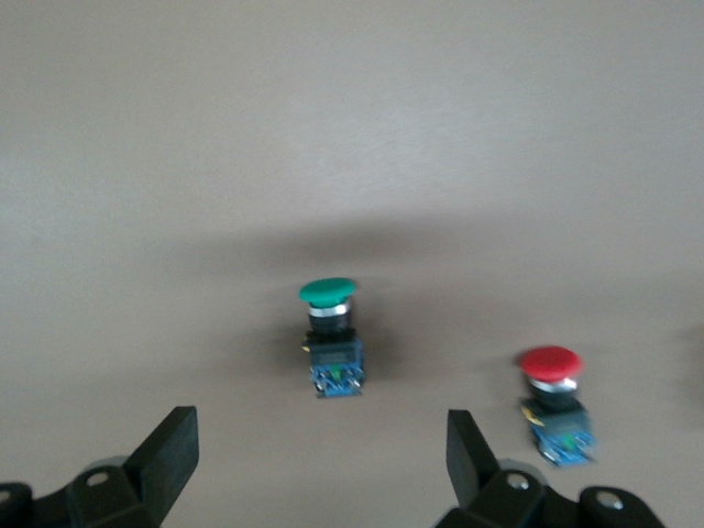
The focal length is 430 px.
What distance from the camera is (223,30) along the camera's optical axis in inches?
11.16

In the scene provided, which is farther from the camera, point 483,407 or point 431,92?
point 483,407

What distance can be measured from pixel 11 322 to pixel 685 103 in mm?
511

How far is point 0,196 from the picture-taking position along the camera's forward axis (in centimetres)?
31.0

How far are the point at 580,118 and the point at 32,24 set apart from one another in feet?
1.236

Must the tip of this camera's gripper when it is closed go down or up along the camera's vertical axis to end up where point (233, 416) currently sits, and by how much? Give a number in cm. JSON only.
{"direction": "down", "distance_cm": 5.9}

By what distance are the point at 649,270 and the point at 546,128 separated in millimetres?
126

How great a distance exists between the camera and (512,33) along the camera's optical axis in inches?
10.87

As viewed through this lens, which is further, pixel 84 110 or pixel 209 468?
pixel 209 468

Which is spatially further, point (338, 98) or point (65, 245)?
point (65, 245)

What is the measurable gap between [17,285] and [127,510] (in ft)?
1.024

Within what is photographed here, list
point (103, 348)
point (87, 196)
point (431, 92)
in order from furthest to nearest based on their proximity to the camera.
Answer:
1. point (103, 348)
2. point (87, 196)
3. point (431, 92)

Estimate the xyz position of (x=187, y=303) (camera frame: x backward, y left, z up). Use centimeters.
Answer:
(-31.8, 12.5, -2.8)

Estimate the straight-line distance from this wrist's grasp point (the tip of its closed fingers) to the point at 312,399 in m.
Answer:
0.172

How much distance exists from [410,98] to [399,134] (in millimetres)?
25

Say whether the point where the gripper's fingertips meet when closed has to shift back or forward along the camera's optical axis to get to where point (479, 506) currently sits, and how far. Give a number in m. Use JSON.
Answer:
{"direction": "back", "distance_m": 0.068}

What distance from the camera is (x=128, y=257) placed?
1.031ft

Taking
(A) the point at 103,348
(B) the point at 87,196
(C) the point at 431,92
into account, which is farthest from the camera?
(A) the point at 103,348

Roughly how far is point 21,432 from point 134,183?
23.0cm

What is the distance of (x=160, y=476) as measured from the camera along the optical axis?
0.396ft

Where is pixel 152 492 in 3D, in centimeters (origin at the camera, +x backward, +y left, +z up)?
(-11.7, 5.6, -6.3)

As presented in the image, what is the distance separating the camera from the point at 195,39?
0.936ft

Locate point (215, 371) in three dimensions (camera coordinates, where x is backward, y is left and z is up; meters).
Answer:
(-0.327, 0.108, -0.081)

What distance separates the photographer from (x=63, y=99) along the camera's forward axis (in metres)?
0.296

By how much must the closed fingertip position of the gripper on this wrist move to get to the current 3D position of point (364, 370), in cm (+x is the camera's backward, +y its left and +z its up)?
(-15.6, -1.8, -1.9)

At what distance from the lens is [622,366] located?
31.3cm

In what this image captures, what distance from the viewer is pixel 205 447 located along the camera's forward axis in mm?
339
